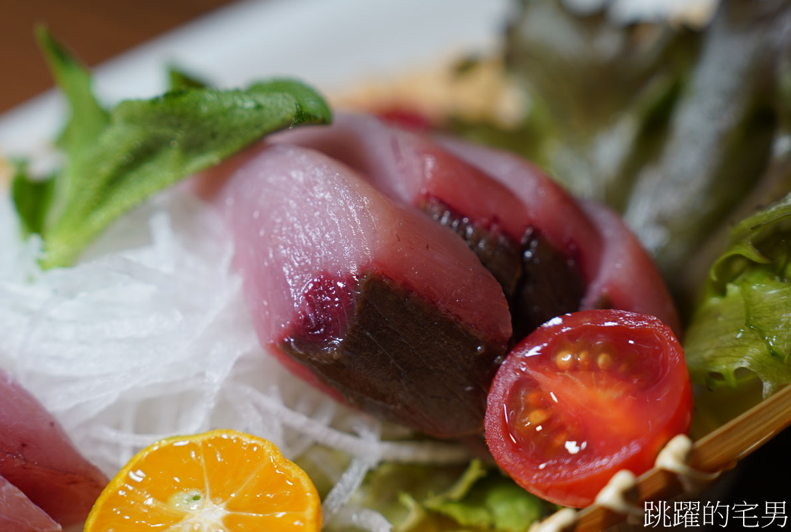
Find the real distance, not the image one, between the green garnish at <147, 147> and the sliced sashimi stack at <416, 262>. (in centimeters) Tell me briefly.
Around 4 centimetres, point to point.
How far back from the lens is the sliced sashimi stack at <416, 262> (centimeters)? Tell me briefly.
I'd say 12 centimetres.
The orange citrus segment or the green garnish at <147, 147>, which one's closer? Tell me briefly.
The orange citrus segment is closer.
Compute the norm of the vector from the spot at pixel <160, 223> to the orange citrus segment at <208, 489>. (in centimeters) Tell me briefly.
About 4 centimetres apart.
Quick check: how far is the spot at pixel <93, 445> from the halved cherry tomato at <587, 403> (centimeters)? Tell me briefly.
My estimate is 6 centimetres.
